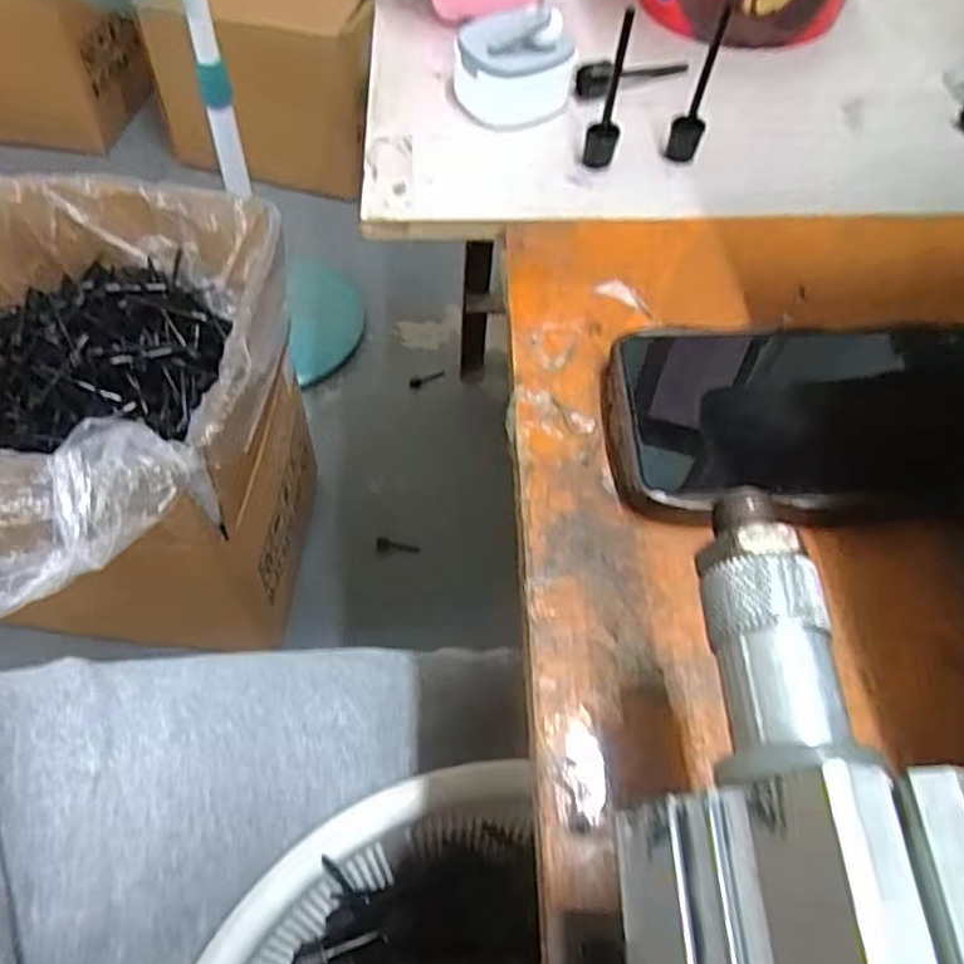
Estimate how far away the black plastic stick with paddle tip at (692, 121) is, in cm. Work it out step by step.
Edges: (733, 5), (672, 163)
True size: about 7.4 cm
Size in the image = sqrt((733 - 672)^2 + (163 - 5)^2) = 169 px
Focal length: about 740 px
Distance from the camera = focal length * true size / size in the image = 740 * 7.4 / 169 = 32.4 cm
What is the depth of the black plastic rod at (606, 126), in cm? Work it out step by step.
Edges: (634, 7), (586, 168)
True size: about 7.3 cm
Size in the image = sqrt((634 - 586)^2 + (168 - 7)^2) = 168 px
Distance from the camera = focal length * true size / size in the image = 740 * 7.3 / 168 = 32.2 cm
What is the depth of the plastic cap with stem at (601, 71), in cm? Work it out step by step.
Edges: (572, 91), (687, 62)
True size: about 6.0 cm
Size in the image = sqrt((687 - 572)^2 + (91 - 62)^2) = 119 px
Distance from the camera = focal length * true size / size in the image = 740 * 6.0 / 119 = 37.3 cm
